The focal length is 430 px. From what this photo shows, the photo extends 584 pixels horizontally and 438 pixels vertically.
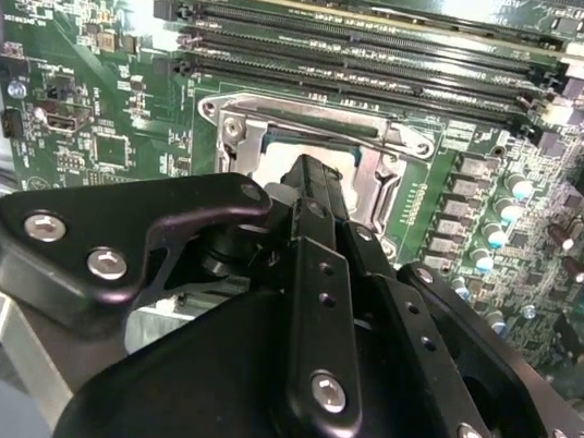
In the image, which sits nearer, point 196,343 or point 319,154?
point 196,343

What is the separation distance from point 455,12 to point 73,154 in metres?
0.181

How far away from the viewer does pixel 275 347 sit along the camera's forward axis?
77 millimetres

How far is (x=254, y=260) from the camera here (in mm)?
110

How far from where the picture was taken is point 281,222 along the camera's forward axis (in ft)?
0.383

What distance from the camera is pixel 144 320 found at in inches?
9.33

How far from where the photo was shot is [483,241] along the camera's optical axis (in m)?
0.213

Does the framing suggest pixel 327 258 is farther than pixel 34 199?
Yes

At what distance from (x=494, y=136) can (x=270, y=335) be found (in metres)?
0.151

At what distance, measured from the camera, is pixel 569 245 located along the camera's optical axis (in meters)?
0.197

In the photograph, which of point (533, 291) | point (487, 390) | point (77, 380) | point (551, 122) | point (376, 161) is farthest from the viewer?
point (533, 291)

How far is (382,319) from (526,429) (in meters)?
0.033

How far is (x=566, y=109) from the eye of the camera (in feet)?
0.522

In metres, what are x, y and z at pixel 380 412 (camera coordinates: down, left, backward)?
(0.033, -0.015, -0.074)

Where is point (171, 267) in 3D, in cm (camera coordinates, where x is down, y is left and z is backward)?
(1.1, 2.7, -9.7)

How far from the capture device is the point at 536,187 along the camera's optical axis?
0.644 feet

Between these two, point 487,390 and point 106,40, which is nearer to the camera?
point 487,390

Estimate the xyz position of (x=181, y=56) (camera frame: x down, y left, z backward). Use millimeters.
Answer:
(-66, 45, -172)

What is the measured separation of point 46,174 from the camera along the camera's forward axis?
0.703ft

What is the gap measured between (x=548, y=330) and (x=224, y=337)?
0.752 feet

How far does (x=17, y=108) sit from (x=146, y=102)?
0.064 m

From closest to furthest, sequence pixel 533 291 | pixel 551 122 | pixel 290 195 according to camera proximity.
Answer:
pixel 290 195, pixel 551 122, pixel 533 291

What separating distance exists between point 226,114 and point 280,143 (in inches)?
1.04
